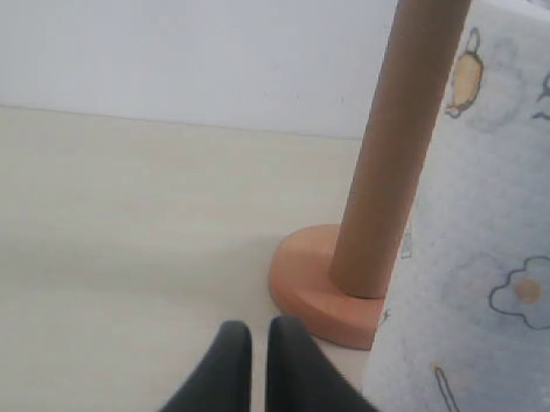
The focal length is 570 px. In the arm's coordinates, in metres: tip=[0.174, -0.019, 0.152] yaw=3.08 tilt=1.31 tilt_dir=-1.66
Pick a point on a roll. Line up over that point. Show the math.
Roll: at (506, 271)
Where the gripper would land: below the picture
Gap right in the picture ≈ 0.074 m
Gap up in the picture ≈ 0.057 m
Picture right, in the arm's axes = (cos(yaw), sin(yaw)) = (cos(3.08), sin(3.08)) = (-0.998, 0.062)
Picture up, in the arm's axes = (-sin(yaw), cos(yaw)) = (-0.062, -0.998)
Move = gap right × picture right + gap up × picture up = 0.074 × (-0.998, 0.062) + 0.057 × (-0.062, -0.998) = (-0.077, -0.052) m
Goal = tip + move = (0.174, -0.019) + (-0.077, -0.052) = (0.097, -0.071) m
Distance to move = √((-0.077)² + (-0.052)²) = 0.093 m
Already lined up (within 0.02 m)? 0.093 ≥ 0.02, so no
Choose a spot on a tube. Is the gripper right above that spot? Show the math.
Tube: at (395, 142)
Where the gripper would land: below the picture
Gap right in the picture ≈ 0.088 m
Gap up in the picture ≈ 0.241 m
Picture right, in the arm's axes = (cos(yaw), sin(yaw)) = (cos(3.08), sin(3.08)) = (-0.998, 0.062)
Picture up, in the arm's axes = (-sin(yaw), cos(yaw)) = (-0.062, -0.998)
Move = gap right × picture right + gap up × picture up = 0.088 × (-0.998, 0.062) + 0.241 × (-0.062, -0.998) = (-0.103, -0.235) m
Goal = tip + move = (0.174, -0.019) + (-0.103, -0.235) = (0.071, -0.254) m
Distance to move = √((-0.103)² + (-0.235)²) = 0.257 m
Lined up (within 0.02 m)? 0.257 ≥ 0.02, so no
